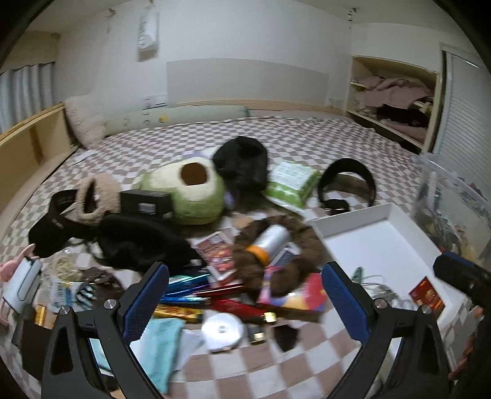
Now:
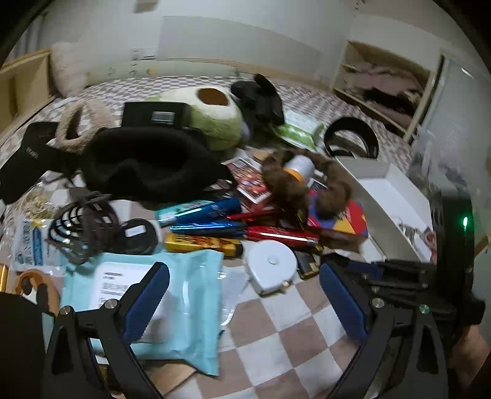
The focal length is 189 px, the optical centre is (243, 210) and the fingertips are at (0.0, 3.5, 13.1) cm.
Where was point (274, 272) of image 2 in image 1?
[221, 338]
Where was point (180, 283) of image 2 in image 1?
[151, 338]
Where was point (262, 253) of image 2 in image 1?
[215, 324]
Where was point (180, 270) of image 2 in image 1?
[152, 329]
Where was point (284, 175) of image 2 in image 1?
[245, 255]
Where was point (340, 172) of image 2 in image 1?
[310, 242]
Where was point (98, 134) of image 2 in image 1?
[104, 217]
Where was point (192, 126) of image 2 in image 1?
[173, 210]
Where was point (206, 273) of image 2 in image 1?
[169, 334]
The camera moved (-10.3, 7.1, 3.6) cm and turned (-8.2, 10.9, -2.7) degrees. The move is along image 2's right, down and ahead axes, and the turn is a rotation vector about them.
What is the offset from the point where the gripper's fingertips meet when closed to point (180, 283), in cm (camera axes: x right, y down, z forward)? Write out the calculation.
In image 1: (151, 338)
Lens distortion: too large to triangulate
Depth ≈ 13.0 cm
Right of the camera ≈ -4.8 cm
Down from the camera ≈ 5.5 cm
From the fingertips = (right, down, depth) - fingertips = (-4.8, 5.5, 13.0) - (0.0, 3.5, 13.1) = (-4.8, 2.0, -0.1) cm
Between the fingers? no
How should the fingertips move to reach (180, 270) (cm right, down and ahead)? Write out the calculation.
In image 1: (152, 329)
Lens distortion: too large to triangulate
Depth ≈ 13.8 cm
Right of the camera ≈ -5.0 cm
Down from the camera ≈ 4.7 cm
From the fingertips = (right, down, depth) - fingertips = (-5.0, 4.7, 13.8) - (0.0, 3.5, 13.1) = (-5.0, 1.2, 0.7) cm
Between the fingers? maybe
